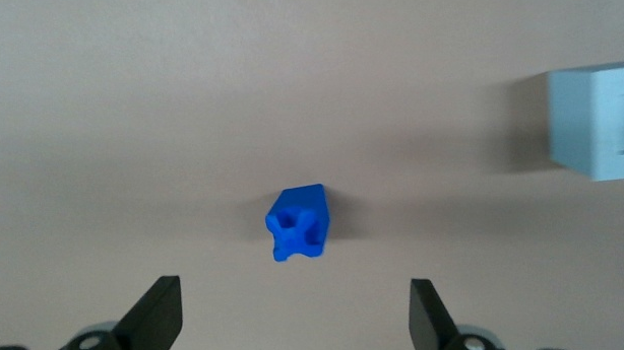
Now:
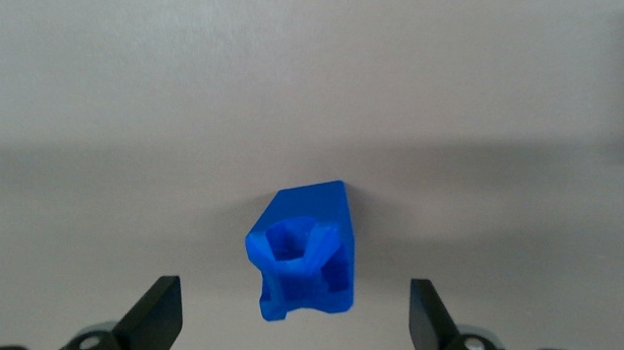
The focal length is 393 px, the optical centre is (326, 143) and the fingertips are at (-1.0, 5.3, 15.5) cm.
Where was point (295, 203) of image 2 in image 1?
[293, 198]
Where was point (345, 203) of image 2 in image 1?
[323, 198]
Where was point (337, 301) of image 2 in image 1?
[314, 248]
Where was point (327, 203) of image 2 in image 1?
[313, 198]
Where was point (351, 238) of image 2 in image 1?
[327, 219]
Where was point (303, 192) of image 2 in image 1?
[297, 191]
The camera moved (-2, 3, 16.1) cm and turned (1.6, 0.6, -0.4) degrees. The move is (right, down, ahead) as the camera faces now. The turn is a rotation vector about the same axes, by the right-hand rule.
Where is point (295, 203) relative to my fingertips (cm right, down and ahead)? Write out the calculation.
In image 1: (293, 198)
Lens distortion: small
With the camera's turn undone = (293, 198) rotated by (-1.6, -0.6, 0.4) degrees = (288, 209)
Parallax in x = 288 - 295 = -7 px, too small to triangulate
Estimated depth ≈ 22.8 cm
Right of the camera = (x - centre x) · depth / focal length = (295 - 326) · 22.8 / 393 = -1.8 cm
Down from the camera = (y - centre y) · depth / focal length = (203 - 143) · 22.8 / 393 = 3.5 cm
Offset = (right, down, depth) - fingertips = (-1.8, 3.5, 22.8) - (-1.0, 5.3, 15.5) = (-0.8, -1.8, 7.3) cm
If I closed now, would that point be between the fingertips? no
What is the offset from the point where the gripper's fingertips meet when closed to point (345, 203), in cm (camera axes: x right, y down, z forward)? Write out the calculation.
In image 1: (323, 198)
Lens distortion: small
With the camera's turn undone = (323, 198) rotated by (-1.6, -0.6, 0.4) degrees = (318, 209)
Parallax in x = 318 - 345 = -27 px
Pixels from centre = 318 - 326 = -8 px
Depth = (focal length · move right - pixels from centre · move ahead) / parallax = (393 · (-2) - (-8) · 16.1) / (-27) = (-786 - (-128.8)) / (-27) = -657.2 / (-27) = 24.3 cm
Right of the camera = (x - centre x) · depth / focal length = (345 - 326) · 24.3 / 393 = 1.2 cm
Down from the camera = (y - centre y) · depth / focal length = (203 - 143) · 24.3 / 393 = 3.7 cm
Offset = (right, down, depth) - fingertips = (1.2, 3.7, 24.3) - (-1.0, 5.3, 15.5) = (2.2, -1.6, 8.8) cm
If I closed now, would that point be between the fingertips? no
